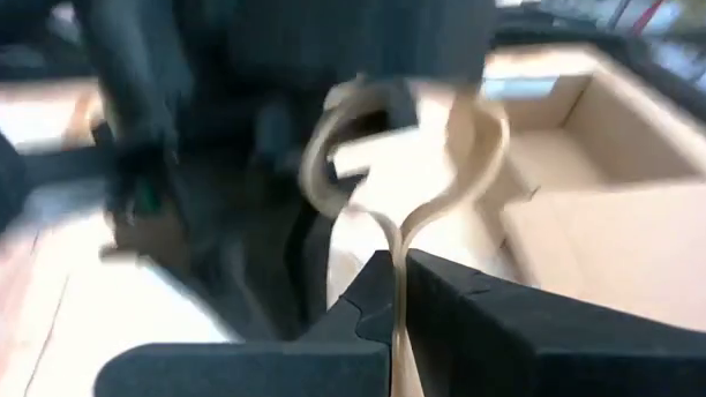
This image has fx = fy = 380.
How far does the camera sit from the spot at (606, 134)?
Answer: The depth is 268 mm.
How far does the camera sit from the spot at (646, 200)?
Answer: The depth is 189 mm.
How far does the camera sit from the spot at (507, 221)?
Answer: The depth is 168 mm.
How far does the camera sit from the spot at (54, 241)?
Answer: The depth is 208 mm.
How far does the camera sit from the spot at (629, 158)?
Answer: The depth is 247 mm.
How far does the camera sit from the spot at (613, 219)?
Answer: The depth is 178 mm.
